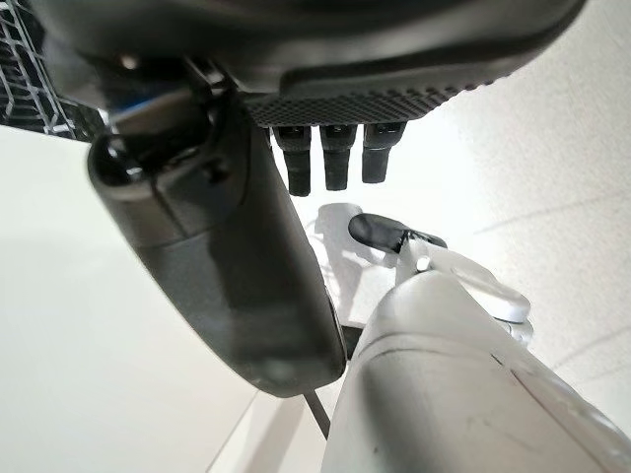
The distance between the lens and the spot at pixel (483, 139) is 64.6 centimeters.
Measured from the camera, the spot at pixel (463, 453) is 8.0 centimeters away.
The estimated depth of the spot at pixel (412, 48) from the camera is 4.6 centimeters.
